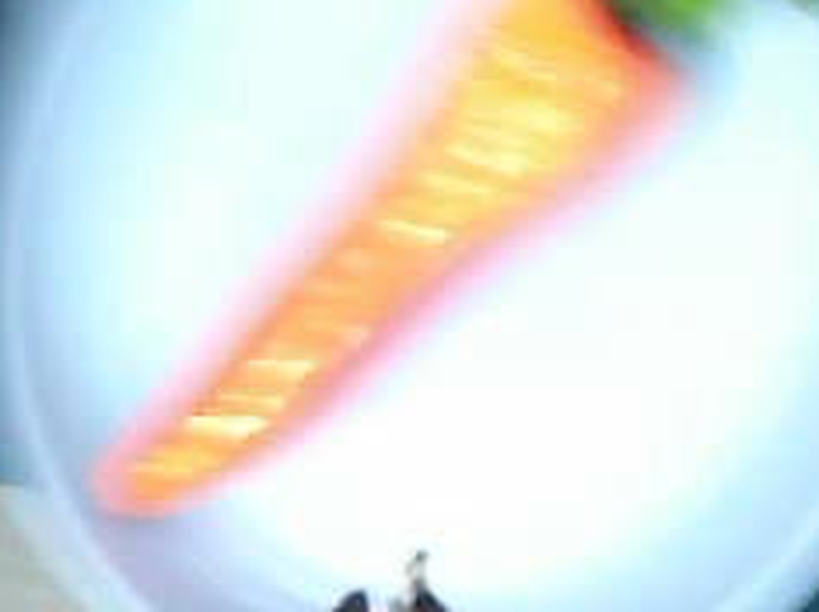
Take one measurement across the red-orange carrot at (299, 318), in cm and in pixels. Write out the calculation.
Physical span ~ 13.8 cm
Edge pixels: (110, 508), (610, 9)
Span in pixels = sqrt((610 - 110)**2 + (508 - 9)**2) = 706 px
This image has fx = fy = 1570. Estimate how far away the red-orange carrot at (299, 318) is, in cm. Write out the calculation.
Depth = focal length * physical span / span in pixels = 1570 * 13.8 / 706 = 30.7 cm
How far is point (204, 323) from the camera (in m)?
0.330
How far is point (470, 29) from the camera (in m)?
0.285
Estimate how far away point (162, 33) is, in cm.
33.8
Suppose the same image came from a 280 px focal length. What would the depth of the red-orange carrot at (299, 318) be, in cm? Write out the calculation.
Depth = focal length * physical span / span in pixels = 280 * 13.8 / 706 = 5.5 cm
